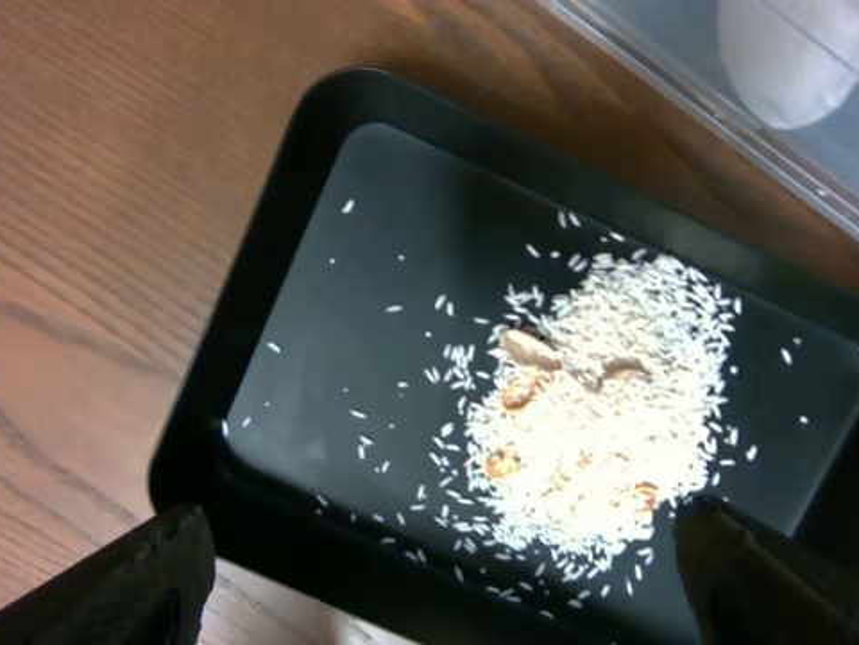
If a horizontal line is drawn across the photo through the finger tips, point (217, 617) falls below it.
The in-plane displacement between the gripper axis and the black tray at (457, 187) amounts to 8 millimetres to the right and 17 millimetres up.
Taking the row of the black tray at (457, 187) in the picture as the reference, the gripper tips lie below it.
